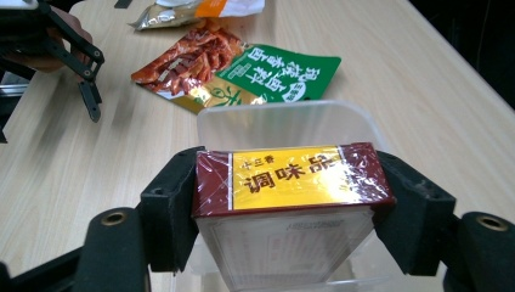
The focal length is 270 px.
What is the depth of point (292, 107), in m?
0.20
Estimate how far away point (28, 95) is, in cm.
32.6
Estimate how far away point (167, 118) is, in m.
0.31
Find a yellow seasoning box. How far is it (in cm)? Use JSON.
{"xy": [290, 203], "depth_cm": 6.6}
